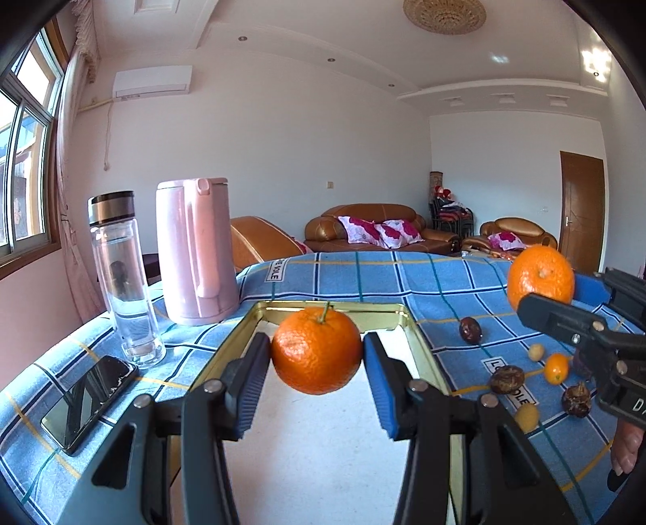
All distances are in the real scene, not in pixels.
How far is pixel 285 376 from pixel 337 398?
130mm

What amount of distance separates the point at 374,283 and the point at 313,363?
354mm

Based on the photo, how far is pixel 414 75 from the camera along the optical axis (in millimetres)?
2471

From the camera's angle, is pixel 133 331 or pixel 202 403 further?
pixel 133 331

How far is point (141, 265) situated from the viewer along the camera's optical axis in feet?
0.810

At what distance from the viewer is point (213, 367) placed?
0.651 feet

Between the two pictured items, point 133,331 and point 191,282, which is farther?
point 191,282

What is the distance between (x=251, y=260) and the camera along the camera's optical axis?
1.273 metres

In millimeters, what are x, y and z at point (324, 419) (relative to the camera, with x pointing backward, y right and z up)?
(-188, 7, -124)

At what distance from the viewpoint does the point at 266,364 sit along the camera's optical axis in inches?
4.21

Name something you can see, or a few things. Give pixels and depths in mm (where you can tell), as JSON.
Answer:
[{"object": "phone", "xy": [87, 400]}, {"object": "glass bottle", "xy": [121, 275]}, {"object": "gold-rimmed tray", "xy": [420, 335], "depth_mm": 228}, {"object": "stem", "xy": [324, 313], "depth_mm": 119}, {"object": "pink kettle", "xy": [194, 250]}]

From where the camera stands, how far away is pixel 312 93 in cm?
242.3

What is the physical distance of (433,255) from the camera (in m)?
0.473

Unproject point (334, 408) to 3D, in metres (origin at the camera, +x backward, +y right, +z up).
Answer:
(-0.200, 0.017, -0.119)

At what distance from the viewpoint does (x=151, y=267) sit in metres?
1.543

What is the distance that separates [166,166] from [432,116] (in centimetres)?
463.5

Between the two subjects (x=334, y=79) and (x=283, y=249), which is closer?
(x=283, y=249)

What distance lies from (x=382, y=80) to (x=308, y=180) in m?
2.087
